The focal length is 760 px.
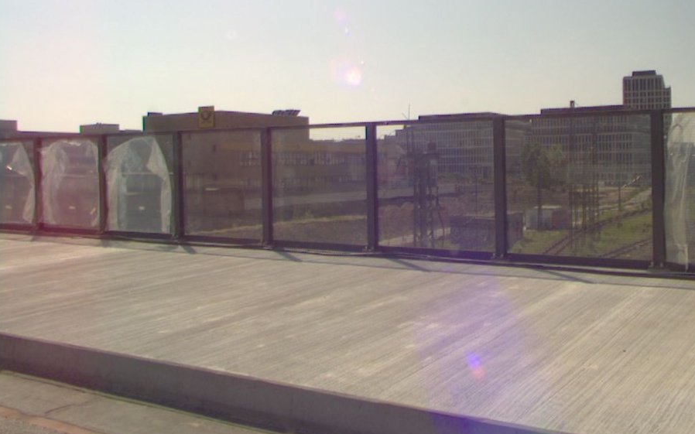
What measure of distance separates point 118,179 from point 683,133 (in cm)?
987

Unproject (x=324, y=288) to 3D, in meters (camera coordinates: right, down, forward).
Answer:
(-0.22, 0.74, 8.22)

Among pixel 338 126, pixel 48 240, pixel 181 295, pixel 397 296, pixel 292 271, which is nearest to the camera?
pixel 397 296

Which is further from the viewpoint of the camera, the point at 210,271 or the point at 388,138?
the point at 388,138

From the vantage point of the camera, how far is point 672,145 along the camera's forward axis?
847 cm

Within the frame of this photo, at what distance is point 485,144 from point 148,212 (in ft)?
21.7

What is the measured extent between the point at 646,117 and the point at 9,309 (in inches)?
279

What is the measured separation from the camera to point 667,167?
28.0 ft

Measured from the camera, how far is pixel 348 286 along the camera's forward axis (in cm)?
834

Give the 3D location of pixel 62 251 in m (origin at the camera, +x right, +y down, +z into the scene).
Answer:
(-4.39, 0.48, 12.17)

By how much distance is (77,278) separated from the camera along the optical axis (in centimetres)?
953

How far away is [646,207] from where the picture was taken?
868 centimetres

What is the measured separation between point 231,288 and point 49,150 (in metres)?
8.48

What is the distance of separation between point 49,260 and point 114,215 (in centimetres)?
312

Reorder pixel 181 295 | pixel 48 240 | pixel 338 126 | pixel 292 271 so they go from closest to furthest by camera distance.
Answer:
1. pixel 181 295
2. pixel 292 271
3. pixel 338 126
4. pixel 48 240

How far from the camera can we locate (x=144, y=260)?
10.8 metres

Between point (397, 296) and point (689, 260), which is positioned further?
point (689, 260)

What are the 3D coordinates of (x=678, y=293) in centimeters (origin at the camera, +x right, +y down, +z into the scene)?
(326, 72, 731)

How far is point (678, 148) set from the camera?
27.6 ft

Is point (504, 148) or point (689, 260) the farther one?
point (504, 148)

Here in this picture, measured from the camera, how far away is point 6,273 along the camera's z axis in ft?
33.0

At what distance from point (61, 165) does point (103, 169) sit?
1373 millimetres

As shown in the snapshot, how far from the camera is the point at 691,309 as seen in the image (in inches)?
260
